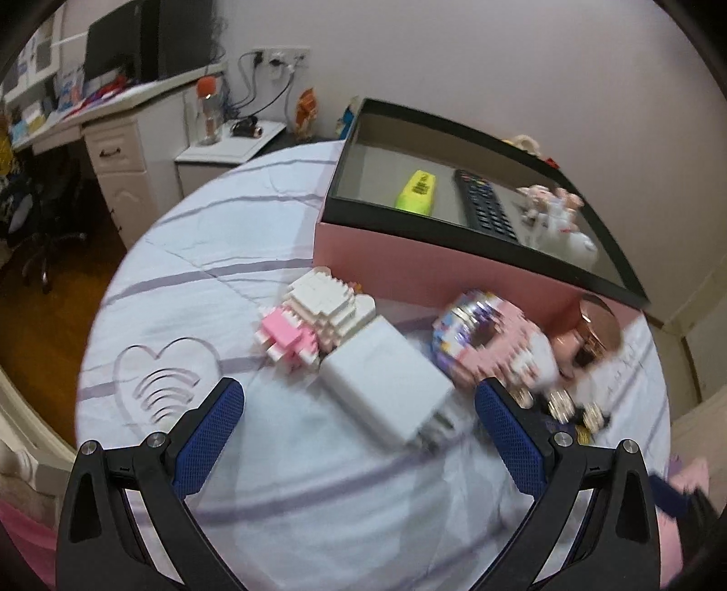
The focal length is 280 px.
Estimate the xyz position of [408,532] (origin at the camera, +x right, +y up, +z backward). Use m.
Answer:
(0.022, -0.101, -0.089)

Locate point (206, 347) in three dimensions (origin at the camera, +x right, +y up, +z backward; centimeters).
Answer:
(-7.5, -2.4, -12.4)

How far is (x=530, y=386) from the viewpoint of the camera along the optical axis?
127 millimetres

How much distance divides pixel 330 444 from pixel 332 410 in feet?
0.052

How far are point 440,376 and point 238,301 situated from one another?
110 millimetres

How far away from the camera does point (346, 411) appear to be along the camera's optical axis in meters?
0.121

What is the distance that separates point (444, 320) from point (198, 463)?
12.9 cm

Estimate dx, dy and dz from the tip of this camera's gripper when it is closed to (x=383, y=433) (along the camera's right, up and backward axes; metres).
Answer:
(0.011, -0.022, 0.021)

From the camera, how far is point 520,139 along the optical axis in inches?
28.60

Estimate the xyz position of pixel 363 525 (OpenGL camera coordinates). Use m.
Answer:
(0.003, -0.094, -0.089)

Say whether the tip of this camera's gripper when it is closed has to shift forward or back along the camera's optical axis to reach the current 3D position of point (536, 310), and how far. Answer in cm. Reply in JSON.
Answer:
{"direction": "forward", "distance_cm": 2.7}

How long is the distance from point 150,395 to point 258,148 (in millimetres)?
939

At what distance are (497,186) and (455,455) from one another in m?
0.314

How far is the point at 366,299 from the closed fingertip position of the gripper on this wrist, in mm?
35

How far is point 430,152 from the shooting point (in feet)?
0.975

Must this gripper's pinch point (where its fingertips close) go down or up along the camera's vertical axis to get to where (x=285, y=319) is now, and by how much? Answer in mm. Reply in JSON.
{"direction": "up", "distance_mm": 26}

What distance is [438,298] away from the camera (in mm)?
159

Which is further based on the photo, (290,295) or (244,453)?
(290,295)

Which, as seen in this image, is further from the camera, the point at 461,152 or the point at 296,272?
the point at 461,152

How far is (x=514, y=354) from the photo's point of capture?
0.402 ft

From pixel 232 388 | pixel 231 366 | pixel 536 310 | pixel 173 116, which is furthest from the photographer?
pixel 173 116

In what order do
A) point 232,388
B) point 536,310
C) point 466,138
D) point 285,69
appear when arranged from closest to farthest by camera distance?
point 232,388
point 536,310
point 466,138
point 285,69

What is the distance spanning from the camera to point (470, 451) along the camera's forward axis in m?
0.117

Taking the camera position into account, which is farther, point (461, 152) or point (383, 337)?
point (461, 152)

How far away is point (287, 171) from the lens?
0.231m

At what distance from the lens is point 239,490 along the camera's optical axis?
3.49 inches

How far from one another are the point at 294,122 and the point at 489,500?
1253mm
